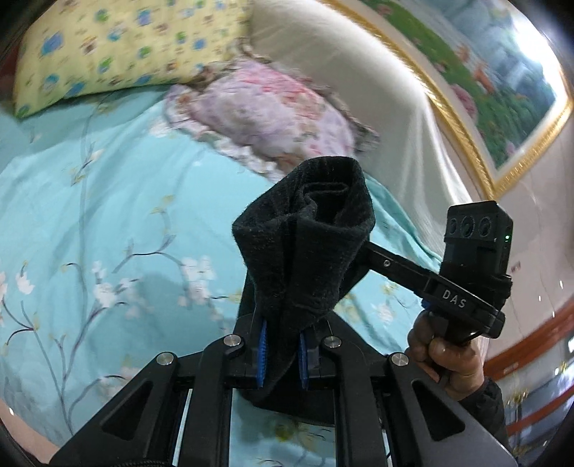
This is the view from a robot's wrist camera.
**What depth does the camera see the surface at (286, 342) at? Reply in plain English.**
It's 0.090 m away.

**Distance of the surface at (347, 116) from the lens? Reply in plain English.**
That's 0.466 m.

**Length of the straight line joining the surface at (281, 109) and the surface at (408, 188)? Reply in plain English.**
roughly 0.449 m

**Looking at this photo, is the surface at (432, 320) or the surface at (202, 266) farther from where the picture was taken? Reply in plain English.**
The surface at (202, 266) is further.

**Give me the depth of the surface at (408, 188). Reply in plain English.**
Depth: 0.591 m.

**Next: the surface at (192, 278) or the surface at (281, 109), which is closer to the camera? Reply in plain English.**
That's the surface at (192, 278).

